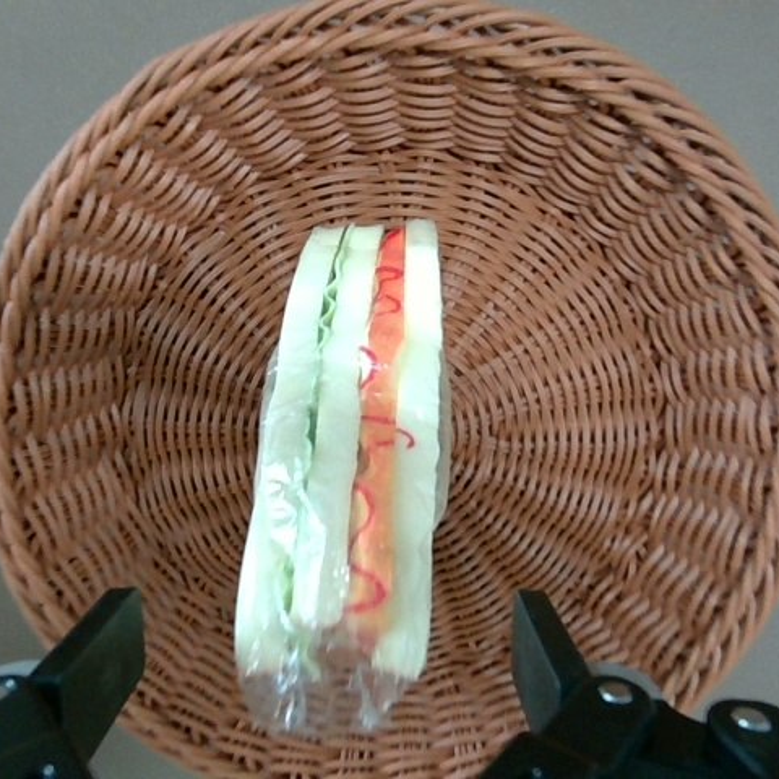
Query: In a left-right mirrored copy of this photo, which side shows the round reddish-brown wicker basket near 700,408, left or right?
Result: Left
Query: Where would the round reddish-brown wicker basket near 700,408 land, top or bottom, once the image is given a quarter-turn counterclockwise?
Result: Top
